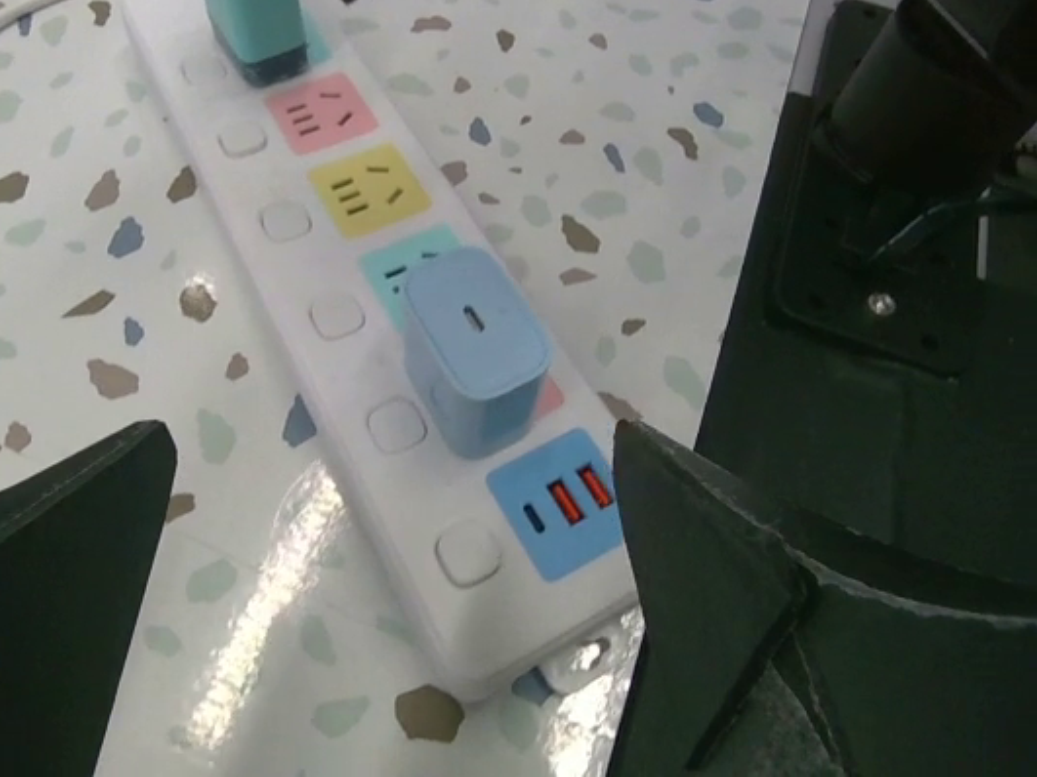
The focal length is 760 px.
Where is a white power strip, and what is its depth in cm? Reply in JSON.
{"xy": [254, 211], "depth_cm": 26.0}
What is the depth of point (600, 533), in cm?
20.7
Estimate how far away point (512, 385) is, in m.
0.184
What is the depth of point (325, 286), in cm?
24.6
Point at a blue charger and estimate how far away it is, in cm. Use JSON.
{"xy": [473, 348], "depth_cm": 18.8}
